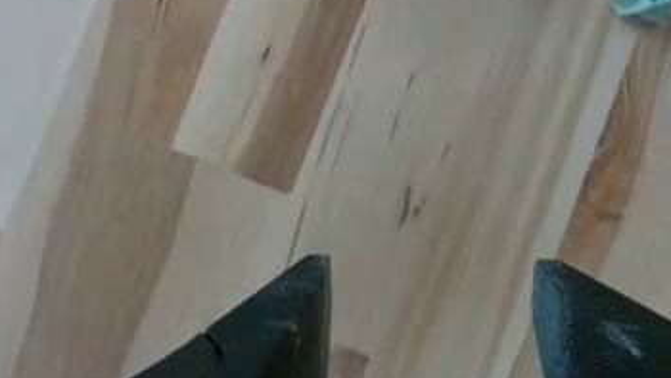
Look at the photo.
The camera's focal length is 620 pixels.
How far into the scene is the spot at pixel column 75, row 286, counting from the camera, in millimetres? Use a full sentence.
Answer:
The depth of the spot at pixel column 75, row 286 is 214 mm.
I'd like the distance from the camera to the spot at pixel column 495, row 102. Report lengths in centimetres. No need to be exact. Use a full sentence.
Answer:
Seen from the camera, the spot at pixel column 495, row 102 lies at a depth of 20 cm.
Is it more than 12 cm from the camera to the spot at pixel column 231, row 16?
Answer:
yes
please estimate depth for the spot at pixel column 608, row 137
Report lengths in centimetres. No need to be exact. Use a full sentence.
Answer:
The camera is separated from the spot at pixel column 608, row 137 by 19 cm.
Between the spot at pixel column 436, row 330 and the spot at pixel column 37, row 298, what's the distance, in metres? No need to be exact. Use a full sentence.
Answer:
Measured point to point, the spot at pixel column 436, row 330 and the spot at pixel column 37, row 298 are 0.13 m apart.
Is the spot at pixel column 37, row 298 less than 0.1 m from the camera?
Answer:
no
